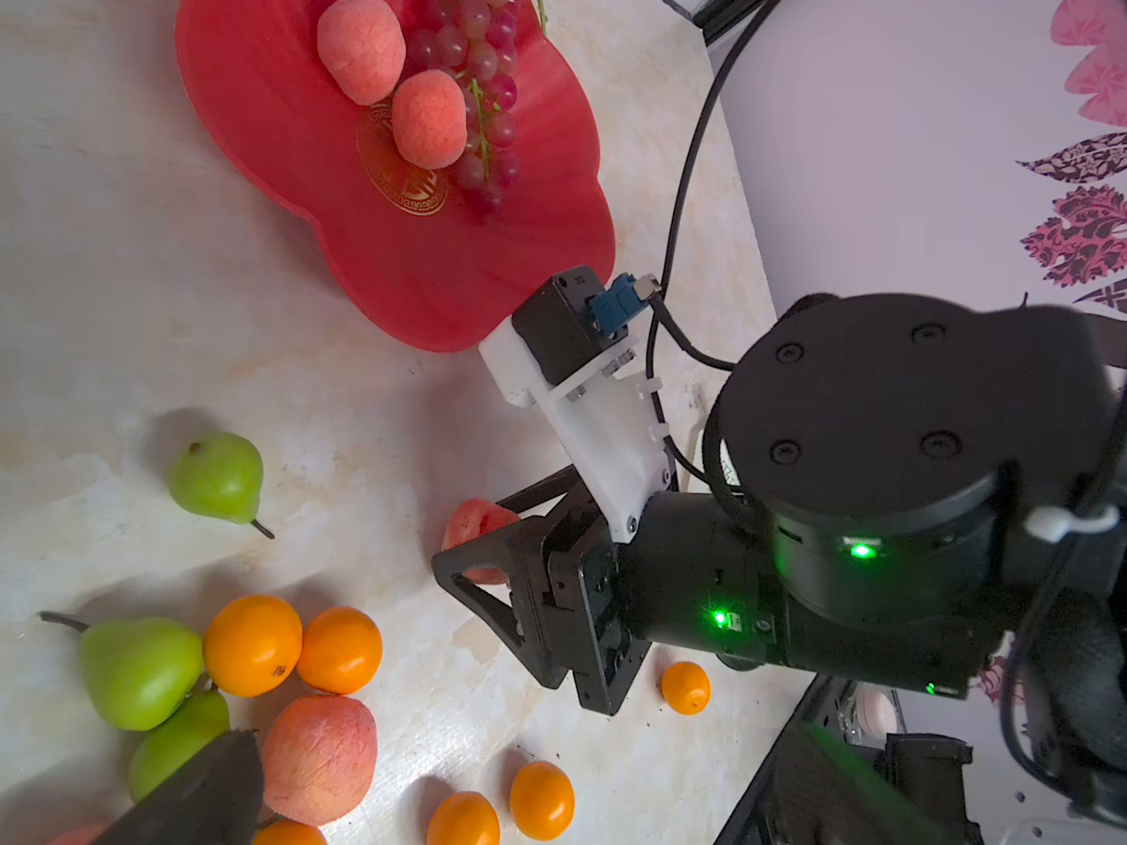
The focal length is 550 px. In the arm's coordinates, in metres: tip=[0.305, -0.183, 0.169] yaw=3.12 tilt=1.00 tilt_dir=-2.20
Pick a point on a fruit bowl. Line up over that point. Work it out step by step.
Fruit bowl: at (452, 272)
Where the gripper would land: (250, 700)
Error right in the image ~ 0.090 m
Error up in the image ~ 0.207 m
Image right, in the arm's axes = (cos(yaw), sin(yaw)) = (cos(3.12), sin(3.12)) = (-1.000, 0.022)
Image up, in the arm's axes = (-sin(yaw), cos(yaw)) = (-0.022, -1.000)
Move = error right * image right + error up * image up = 0.090 * (-1.000, 0.022) + 0.207 * (-0.022, -1.000) = (-0.095, -0.205) m
New position = tip + move = (0.305, -0.183) + (-0.095, -0.205) = (0.210, -0.388) m
Distance to move = sqrt((-0.095)**2 + (-0.205)**2) = 0.226 m
Lined up to begin with (within 0.02 m)? 0.226 >= 0.02, so no
